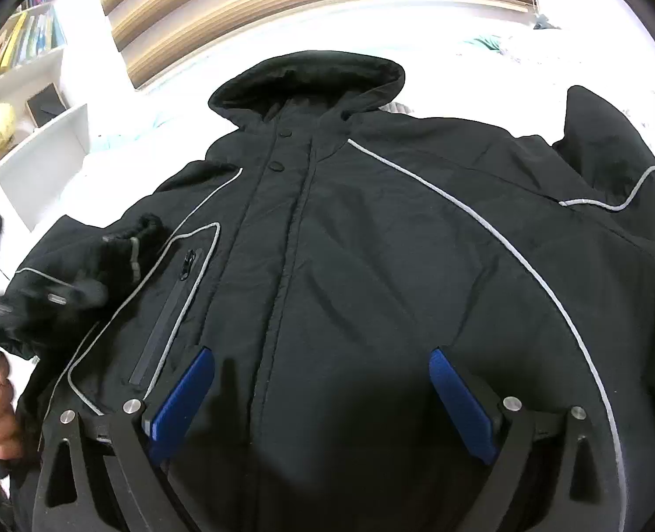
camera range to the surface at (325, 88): 33 cm.
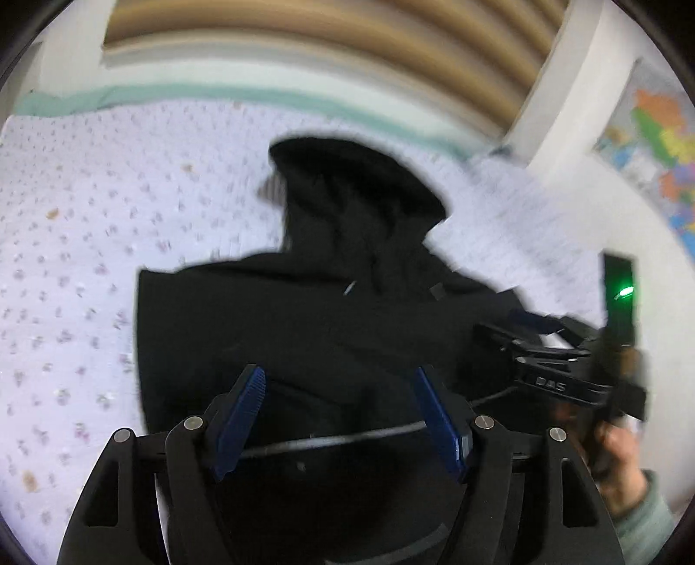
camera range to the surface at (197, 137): 36 cm.
